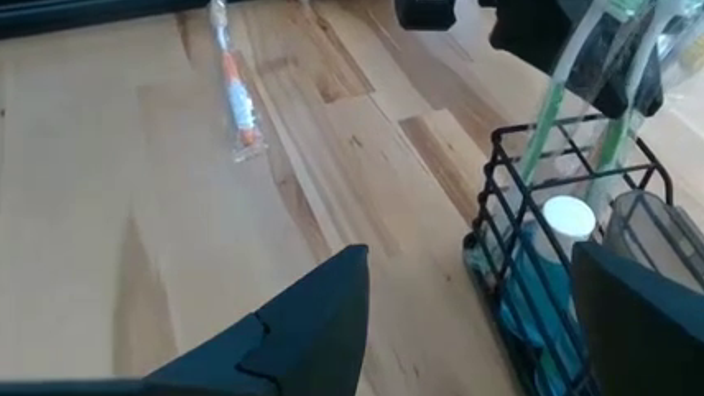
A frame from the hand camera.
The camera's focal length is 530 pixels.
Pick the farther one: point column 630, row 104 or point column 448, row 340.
point column 448, row 340

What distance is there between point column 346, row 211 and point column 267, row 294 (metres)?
about 0.075 m

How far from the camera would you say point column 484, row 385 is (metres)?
about 0.271 m

